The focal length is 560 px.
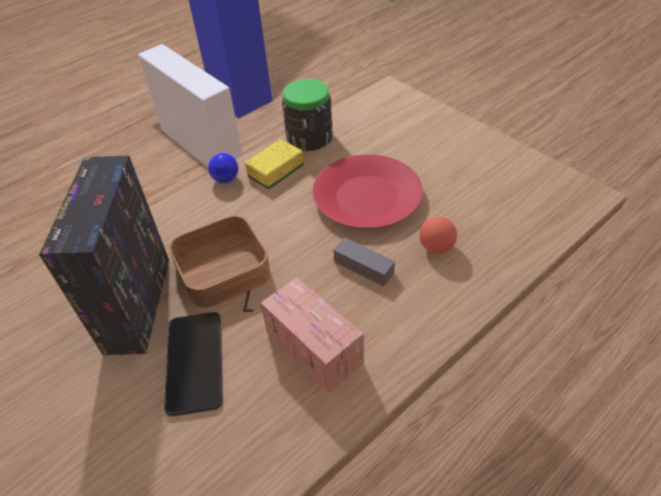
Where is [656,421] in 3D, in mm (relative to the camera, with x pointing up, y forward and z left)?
(-449, 1464, -845)

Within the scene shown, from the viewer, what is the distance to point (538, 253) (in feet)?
2.815

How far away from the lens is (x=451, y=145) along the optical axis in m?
1.048

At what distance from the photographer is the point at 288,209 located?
3.116 feet

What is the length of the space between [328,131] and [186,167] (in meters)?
1.354

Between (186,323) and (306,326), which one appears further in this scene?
(186,323)

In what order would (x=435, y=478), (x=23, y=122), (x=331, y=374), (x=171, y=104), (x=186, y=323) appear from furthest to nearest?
(x=23, y=122)
(x=171, y=104)
(x=435, y=478)
(x=186, y=323)
(x=331, y=374)

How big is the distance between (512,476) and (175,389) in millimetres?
1002

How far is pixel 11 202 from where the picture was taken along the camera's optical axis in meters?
2.169

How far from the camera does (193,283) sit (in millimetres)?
844

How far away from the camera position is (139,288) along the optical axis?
752 millimetres

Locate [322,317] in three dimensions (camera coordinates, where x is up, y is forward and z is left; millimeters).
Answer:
(-88, 710, 10)

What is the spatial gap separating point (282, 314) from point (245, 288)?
5.14 inches

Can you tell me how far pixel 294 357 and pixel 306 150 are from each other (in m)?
0.444

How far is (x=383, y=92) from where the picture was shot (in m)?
1.178

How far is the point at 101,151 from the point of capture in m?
2.363

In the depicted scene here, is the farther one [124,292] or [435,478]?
[435,478]
